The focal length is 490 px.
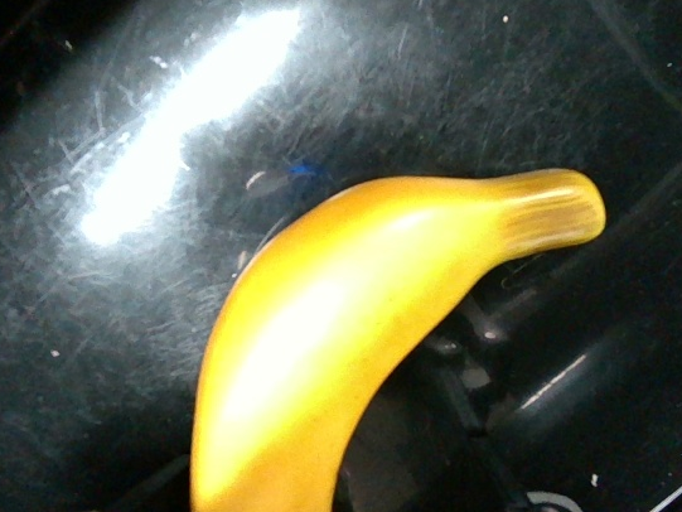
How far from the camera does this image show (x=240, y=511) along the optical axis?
9.6 cm

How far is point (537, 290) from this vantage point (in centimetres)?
13.3

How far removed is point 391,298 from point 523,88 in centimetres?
6.7

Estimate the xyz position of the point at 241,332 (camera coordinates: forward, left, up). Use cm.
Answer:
(9.6, 1.9, -1.5)

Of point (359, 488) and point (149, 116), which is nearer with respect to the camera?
point (149, 116)

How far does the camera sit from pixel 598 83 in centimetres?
12.1

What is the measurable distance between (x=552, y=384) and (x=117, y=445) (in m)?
0.12

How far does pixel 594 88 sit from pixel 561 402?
89mm

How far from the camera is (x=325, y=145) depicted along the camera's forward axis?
12.2 cm

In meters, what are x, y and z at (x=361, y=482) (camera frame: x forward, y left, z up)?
(0.143, -0.006, -0.067)

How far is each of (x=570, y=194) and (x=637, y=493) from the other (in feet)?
0.36

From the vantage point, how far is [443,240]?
9.8cm

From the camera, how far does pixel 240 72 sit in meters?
0.12

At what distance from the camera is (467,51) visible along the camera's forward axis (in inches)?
4.67

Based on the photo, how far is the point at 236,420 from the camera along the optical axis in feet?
0.31

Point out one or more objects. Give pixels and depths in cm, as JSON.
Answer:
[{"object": "banana", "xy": [338, 323], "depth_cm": 9.3}, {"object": "scratched box floor", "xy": [98, 361], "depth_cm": 13.1}]

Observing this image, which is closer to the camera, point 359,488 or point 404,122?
point 404,122

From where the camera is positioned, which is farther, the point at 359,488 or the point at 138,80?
the point at 359,488
